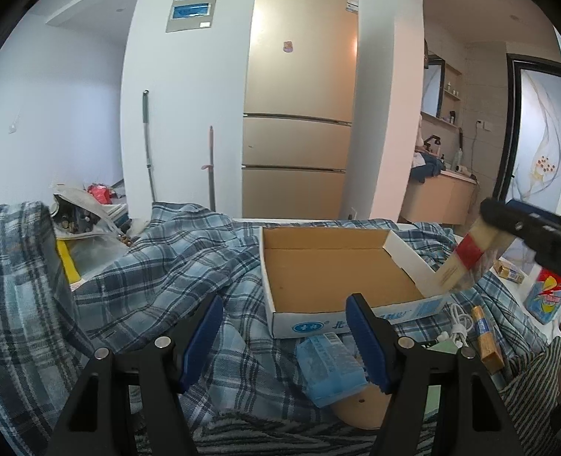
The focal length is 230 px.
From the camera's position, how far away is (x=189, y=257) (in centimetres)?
29.7

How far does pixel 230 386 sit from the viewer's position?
0.529 feet

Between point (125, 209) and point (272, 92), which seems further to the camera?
point (272, 92)

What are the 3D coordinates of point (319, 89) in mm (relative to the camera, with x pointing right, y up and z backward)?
(177, 647, -913)

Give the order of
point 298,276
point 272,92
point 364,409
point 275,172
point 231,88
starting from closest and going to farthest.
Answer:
point 364,409
point 298,276
point 272,92
point 275,172
point 231,88

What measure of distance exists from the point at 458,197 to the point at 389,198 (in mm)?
690

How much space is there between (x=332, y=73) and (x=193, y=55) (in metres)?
0.953

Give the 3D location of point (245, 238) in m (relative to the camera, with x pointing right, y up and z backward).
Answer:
(-0.062, -0.018, -0.394)

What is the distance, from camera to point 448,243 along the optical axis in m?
0.354

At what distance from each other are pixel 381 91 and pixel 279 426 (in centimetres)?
150.2

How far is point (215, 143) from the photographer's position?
1.432m

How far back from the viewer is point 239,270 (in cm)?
30.9

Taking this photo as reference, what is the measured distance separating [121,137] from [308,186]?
4.561 feet

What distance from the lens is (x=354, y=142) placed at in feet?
4.964

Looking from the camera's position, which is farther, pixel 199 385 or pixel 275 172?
pixel 275 172

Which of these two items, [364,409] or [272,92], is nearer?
[364,409]

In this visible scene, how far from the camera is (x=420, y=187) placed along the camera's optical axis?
4.208ft

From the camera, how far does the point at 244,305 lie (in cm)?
25.0

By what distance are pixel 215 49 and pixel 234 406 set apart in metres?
1.703

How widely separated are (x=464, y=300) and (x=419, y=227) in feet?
0.940

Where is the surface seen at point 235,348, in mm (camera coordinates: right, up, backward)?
(-41, -107, -180)

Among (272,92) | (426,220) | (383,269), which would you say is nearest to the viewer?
(383,269)

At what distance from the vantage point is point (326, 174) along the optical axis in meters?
1.106
